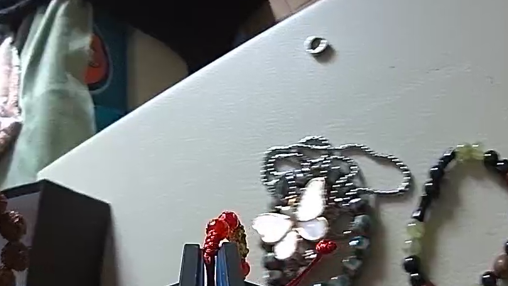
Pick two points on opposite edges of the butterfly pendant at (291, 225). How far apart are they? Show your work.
Real span ≈ 3.4 cm
Edges: (266, 243), (325, 203)
Apparent span = √((325 − 266)² + (243 − 203)²) = 71 px
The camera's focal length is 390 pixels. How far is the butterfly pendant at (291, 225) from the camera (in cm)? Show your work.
Depth = focal length × real span ÷ apparent span = 390 × 3.4 ÷ 71 = 18.7 cm
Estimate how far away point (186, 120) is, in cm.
25.8
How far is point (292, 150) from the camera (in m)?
0.200
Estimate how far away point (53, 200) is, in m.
0.234
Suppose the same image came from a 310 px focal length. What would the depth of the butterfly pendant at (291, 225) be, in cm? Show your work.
Depth = focal length × real span ÷ apparent span = 310 × 3.4 ÷ 71 = 14.8 cm
